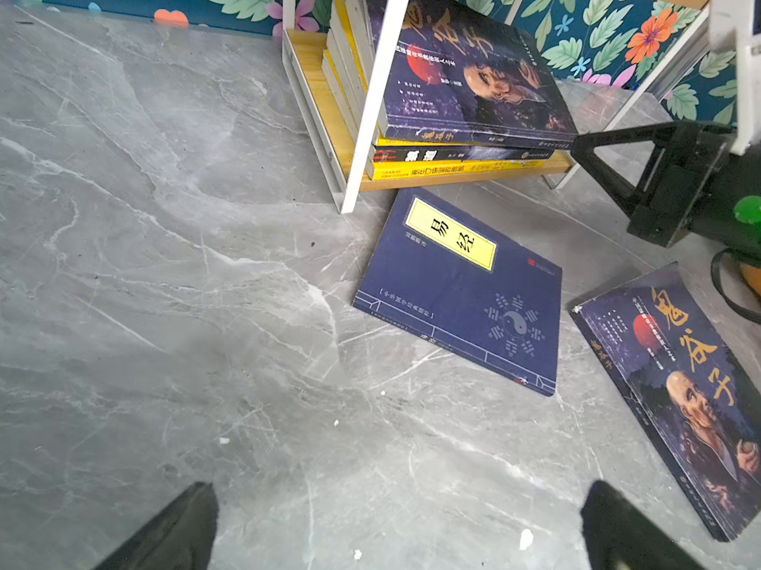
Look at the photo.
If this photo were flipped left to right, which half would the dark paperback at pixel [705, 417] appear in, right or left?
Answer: left
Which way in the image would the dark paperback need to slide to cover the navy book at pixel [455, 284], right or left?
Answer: left
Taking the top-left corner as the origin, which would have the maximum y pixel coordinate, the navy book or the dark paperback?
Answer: the dark paperback
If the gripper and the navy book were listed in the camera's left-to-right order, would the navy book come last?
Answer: yes
